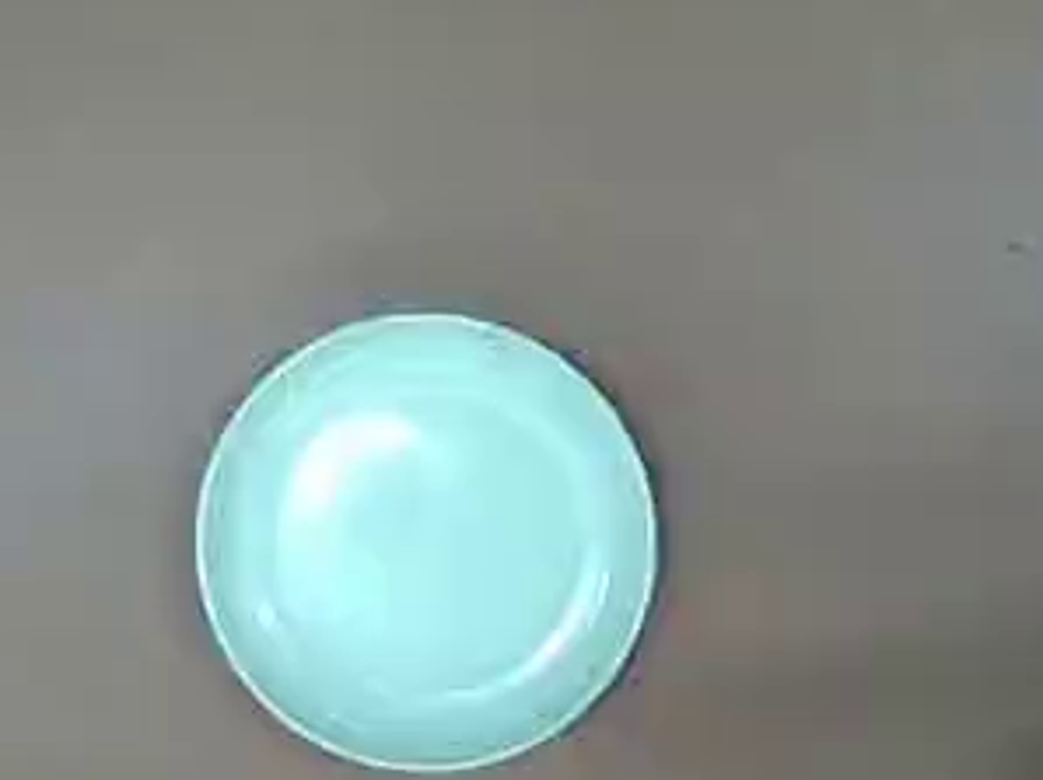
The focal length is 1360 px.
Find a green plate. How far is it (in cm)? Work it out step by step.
Pixel: (425, 512)
Edges: (197, 543), (656, 543)
Size in the image = 656 − 197 = 459 px
Real size ≈ 20.1 cm
Depth = focal length × real size ÷ size in the image = 1360 × 20.1 ÷ 459 = 59.6 cm
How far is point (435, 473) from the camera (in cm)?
60.1
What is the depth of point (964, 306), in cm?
60.1
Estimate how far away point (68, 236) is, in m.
0.60
